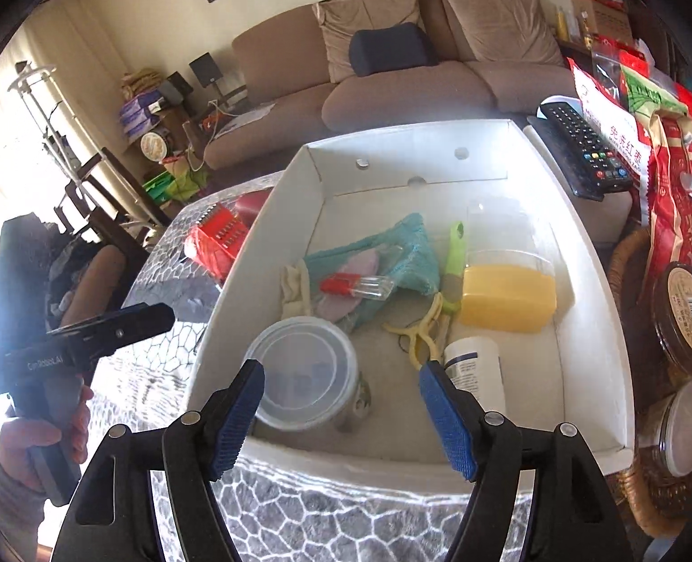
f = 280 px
Compute the norm of the vector from the point at (305, 406) to the point at (307, 150). (Unit: inches) A rough figure will do. -> 14 inches.
what depth is the point at (305, 406) at
(Unit: inches) A rough figure will do. -> 6 inches.
Length of the straight line joining the point at (279, 334) and the point at (355, 240)? (Unit: inches) A rough figure will do. -> 8 inches.
Of the two, the point at (338, 189) and the point at (273, 511), which is closest to the camera? -> The point at (273, 511).
Where along the depth axis is the point at (279, 334), counting from the camera? (Unit: inches) A rough figure will do. -> 8 inches.
